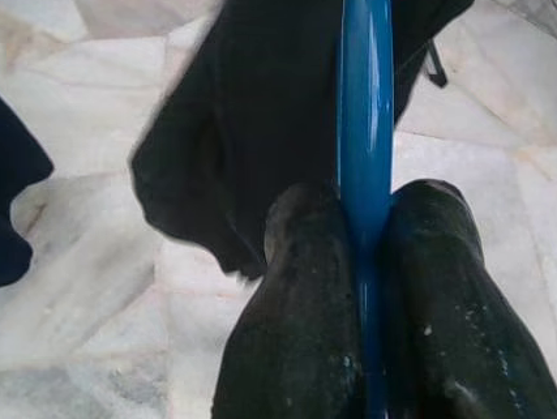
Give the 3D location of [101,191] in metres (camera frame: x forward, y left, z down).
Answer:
(0.896, 0.296, -0.032)

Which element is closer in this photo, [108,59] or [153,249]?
[153,249]

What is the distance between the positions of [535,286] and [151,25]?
2.790 feet

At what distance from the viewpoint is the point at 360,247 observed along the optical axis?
0.089 metres

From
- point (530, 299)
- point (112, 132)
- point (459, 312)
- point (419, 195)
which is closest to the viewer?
point (459, 312)

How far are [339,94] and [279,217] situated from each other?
1.03 inches

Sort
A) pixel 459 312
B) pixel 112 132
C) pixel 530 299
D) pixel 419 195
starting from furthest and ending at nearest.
1. pixel 112 132
2. pixel 530 299
3. pixel 419 195
4. pixel 459 312

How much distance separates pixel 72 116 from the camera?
95.4cm

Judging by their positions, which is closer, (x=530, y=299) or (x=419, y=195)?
(x=419, y=195)

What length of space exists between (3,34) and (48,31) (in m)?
0.086

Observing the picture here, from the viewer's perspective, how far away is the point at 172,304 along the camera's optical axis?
0.809 m

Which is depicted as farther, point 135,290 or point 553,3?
point 553,3

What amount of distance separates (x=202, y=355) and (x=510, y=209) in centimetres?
54.8

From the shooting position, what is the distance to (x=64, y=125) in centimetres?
94.7

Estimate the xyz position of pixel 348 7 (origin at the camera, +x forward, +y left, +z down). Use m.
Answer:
(0.094, -0.013, -0.038)

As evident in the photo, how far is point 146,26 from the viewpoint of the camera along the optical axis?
3.384ft

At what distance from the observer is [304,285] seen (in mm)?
65

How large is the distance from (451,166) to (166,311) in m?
0.529

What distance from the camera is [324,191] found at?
90 mm

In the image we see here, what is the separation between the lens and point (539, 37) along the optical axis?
99.2 centimetres

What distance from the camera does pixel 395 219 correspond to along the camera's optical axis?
86 mm

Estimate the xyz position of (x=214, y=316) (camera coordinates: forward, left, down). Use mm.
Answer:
(798, 94, 160)

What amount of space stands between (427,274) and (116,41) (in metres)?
1.062
